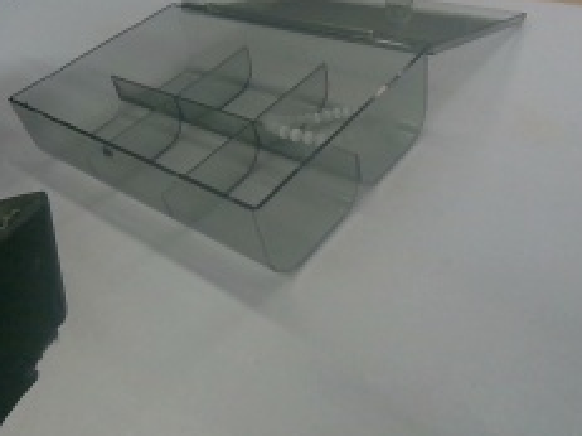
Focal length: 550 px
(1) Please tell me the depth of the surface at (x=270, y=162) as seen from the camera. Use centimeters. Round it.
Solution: ~27 cm.
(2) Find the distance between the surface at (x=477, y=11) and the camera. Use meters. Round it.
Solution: ~0.35 m.
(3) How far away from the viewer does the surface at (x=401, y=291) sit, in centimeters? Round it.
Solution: ~21 cm.
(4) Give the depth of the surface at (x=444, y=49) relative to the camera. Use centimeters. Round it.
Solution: ~33 cm.
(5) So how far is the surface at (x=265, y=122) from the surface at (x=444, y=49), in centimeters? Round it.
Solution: ~13 cm.
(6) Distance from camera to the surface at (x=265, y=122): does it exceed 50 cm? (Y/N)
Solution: N.
